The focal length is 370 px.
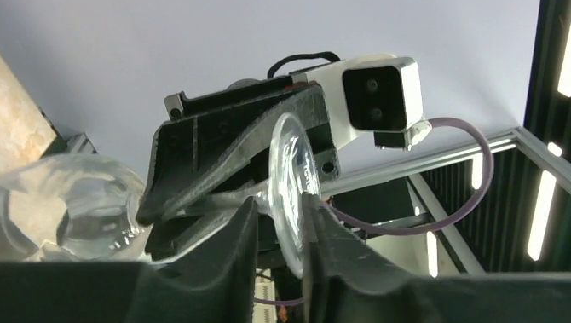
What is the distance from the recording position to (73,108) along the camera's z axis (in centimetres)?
72.0

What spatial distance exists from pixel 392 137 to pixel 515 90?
71.3 cm

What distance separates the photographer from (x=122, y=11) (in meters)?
0.626

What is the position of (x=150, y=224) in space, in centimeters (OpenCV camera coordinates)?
(-5.8, 2.7, 15.7)

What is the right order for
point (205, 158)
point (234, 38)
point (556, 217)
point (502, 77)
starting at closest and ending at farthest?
point (205, 158) < point (234, 38) < point (502, 77) < point (556, 217)

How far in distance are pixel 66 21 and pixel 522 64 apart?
881 mm

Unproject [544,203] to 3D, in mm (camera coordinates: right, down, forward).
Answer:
(1884, 304, 2674)

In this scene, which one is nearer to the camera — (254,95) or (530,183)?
(254,95)

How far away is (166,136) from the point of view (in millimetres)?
216

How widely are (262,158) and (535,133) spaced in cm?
290.9

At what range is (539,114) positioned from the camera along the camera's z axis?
2.421 m

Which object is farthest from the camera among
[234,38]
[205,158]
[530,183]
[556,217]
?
[530,183]

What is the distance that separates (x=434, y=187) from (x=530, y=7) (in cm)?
481.7

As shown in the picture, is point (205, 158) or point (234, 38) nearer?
point (205, 158)

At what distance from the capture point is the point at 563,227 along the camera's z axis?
2599 mm

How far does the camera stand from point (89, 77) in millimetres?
688

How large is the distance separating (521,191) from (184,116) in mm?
3495

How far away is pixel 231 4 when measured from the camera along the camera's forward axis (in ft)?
2.088

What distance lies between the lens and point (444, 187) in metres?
4.808

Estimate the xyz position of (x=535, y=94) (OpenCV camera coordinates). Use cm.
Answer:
(165.2, -44.5, 240.8)

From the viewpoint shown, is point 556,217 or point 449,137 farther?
point 556,217

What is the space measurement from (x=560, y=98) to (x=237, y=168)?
264.7cm

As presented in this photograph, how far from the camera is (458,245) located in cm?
448.3
